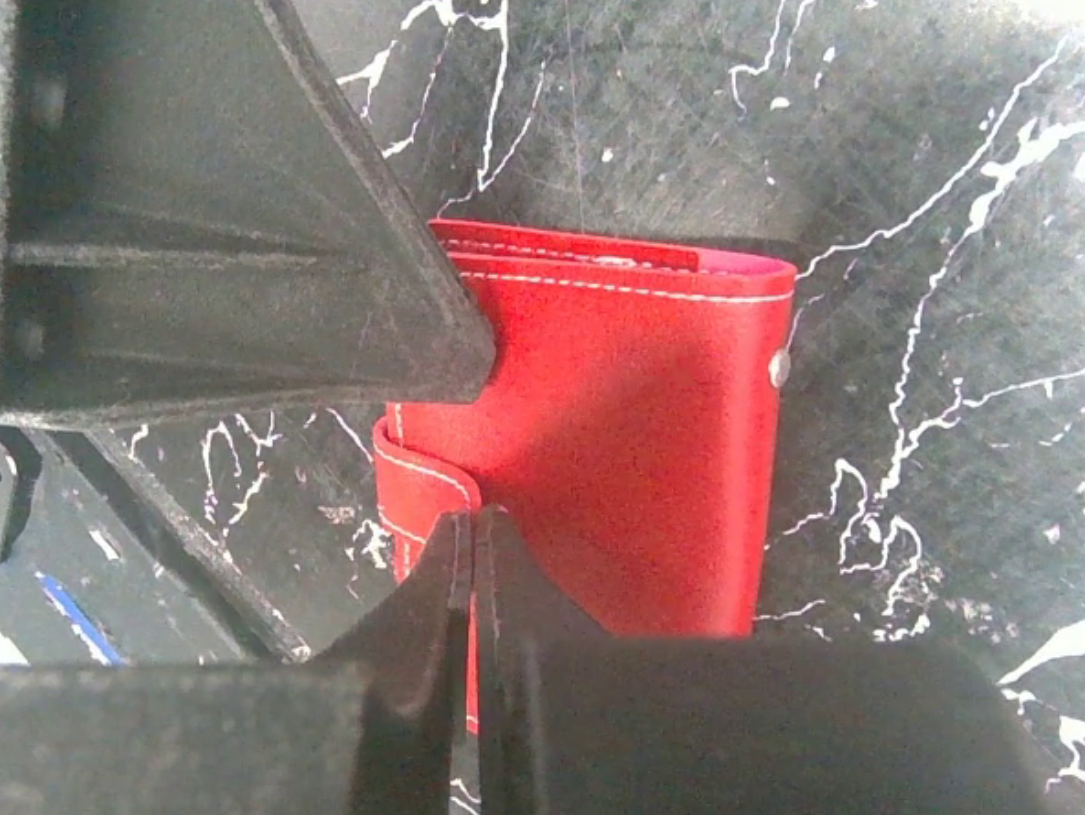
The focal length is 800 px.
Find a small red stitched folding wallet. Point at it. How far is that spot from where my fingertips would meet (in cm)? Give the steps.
Where the fingertips would meet: pixel (478, 526), depth ≈ 14.9 cm
Small red stitched folding wallet: pixel (613, 434), depth ≈ 13.8 cm
Ahead = object depth - fingertip depth = 13.8 - 14.9 = -1.1 cm
Right of the fingertips ≈ 2.4 cm
Down from the fingertips ≈ -1.7 cm
Total distance = √(ahead² + right² + down²) = √((-1.1)² + 2.4² + (-1.7)²) = 3.1 cm
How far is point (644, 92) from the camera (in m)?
0.131
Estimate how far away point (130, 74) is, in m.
0.091
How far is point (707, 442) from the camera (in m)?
0.130
